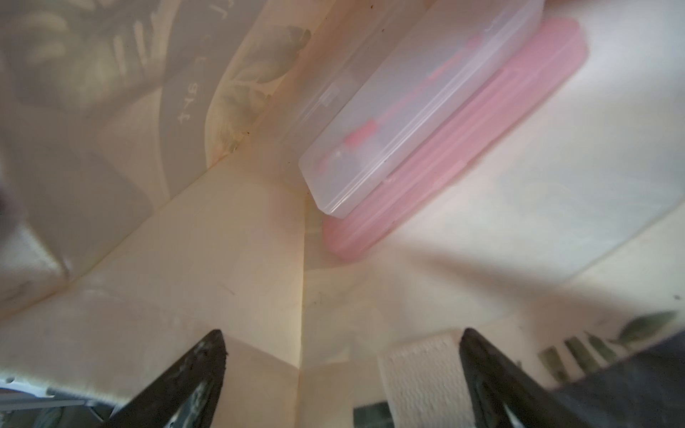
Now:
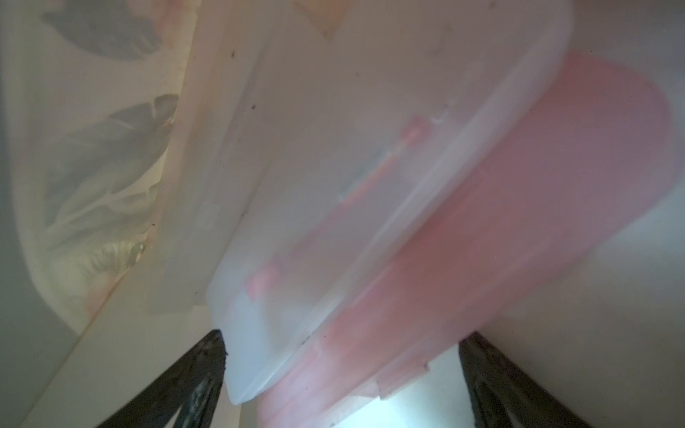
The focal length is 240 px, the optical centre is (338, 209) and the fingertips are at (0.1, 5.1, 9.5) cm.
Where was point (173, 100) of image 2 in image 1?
[308, 37]
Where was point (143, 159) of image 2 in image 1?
[279, 69]
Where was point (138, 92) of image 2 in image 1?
[303, 20]
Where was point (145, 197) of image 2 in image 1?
[263, 100]
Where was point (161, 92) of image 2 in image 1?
[309, 27]
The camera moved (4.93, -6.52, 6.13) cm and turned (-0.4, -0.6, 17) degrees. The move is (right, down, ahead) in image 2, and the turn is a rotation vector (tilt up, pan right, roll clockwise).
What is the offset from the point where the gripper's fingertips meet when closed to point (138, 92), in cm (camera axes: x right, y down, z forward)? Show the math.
Same point in image 1: (303, 20)
Lens distortion: small
Corrected for the turn = (303, 20) rotated by (0.4, 0.6, -17) degrees = (251, 36)
Disparity in x = 251 - 138 = 113 px
Pixels from centre = 251 - 338 = -87 px
Depth = (focal length * move right - pixels from centre * move ahead) / disparity = (240 * 4.93 - (-87) * 6.13) / 113 = (1183.2 - (-533.31)) / 113 = 1716.51 / 113 = 15.2 cm
Right of the camera ~ -12.7 cm
Down from the camera ~ -6.9 cm
From the fingertips = (right, down, depth) - fingertips = (-12.7, -6.9, 15.2) - (0.1, 5.1, 9.5) = (-12.8, -12.0, 5.7) cm
Between the fingers? no
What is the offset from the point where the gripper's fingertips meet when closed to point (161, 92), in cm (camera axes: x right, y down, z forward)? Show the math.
Same point in image 1: (309, 27)
Lens distortion: small
Corrected for the turn = (309, 27) rotated by (0.4, 0.6, -17) degrees = (259, 41)
Disparity in x = 259 - 161 = 98 px
Pixels from centre = 259 - 338 = -79 px
Depth = (focal length * move right - pixels from centre * move ahead) / disparity = (240 * 4.93 - (-79) * 6.13) / 98 = (1183.2 - (-484.27)) / 98 = 1667.47 / 98 = 17.0 cm
Right of the camera ~ -12.6 cm
Down from the camera ~ -7.7 cm
From the fingertips = (right, down, depth) - fingertips = (-12.6, -7.7, 17.0) - (0.1, 5.1, 9.5) = (-12.7, -12.8, 7.5) cm
Between the fingers? no
